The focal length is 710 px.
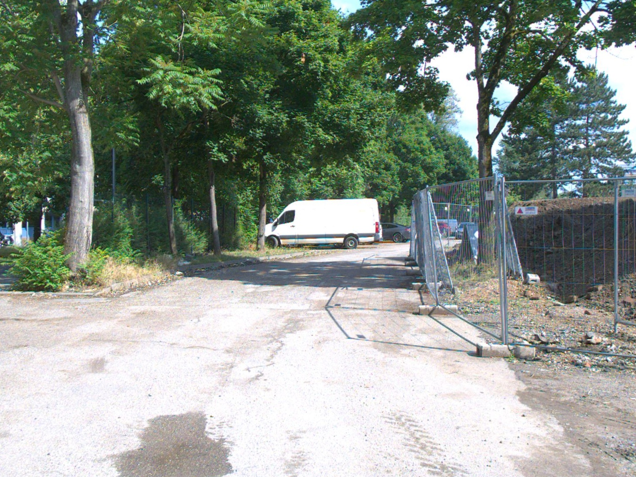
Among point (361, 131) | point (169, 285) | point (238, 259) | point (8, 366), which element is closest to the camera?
point (8, 366)

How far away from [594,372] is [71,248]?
1124cm

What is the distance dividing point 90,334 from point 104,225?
871 cm

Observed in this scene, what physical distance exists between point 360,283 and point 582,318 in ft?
21.0

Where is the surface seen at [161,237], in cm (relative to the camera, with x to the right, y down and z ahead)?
(-497, -4, 2232)

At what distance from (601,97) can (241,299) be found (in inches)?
2645

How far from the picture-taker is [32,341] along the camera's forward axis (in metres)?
9.16

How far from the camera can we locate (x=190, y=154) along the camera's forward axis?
28.0 metres

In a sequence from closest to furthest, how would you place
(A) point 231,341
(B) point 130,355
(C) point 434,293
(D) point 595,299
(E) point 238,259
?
(B) point 130,355 → (A) point 231,341 → (D) point 595,299 → (C) point 434,293 → (E) point 238,259

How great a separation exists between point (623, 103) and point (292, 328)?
234ft

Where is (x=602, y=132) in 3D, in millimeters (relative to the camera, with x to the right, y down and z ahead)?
(28490, -10121, 72144)

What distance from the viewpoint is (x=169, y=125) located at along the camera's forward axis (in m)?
23.1

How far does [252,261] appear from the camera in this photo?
80.2 feet

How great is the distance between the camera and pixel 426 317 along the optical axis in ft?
36.9

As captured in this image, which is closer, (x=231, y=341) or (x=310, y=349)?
(x=310, y=349)

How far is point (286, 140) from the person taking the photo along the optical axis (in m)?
27.4

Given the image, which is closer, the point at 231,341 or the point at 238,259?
the point at 231,341

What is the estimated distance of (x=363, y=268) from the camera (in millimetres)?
20787

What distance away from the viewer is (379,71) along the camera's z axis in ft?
55.0

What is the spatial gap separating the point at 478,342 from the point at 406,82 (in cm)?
1246

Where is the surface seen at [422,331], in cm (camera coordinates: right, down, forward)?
(145, 124, 1000)

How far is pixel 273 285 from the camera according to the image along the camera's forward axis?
53.2ft

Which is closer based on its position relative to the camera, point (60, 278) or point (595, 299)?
point (595, 299)
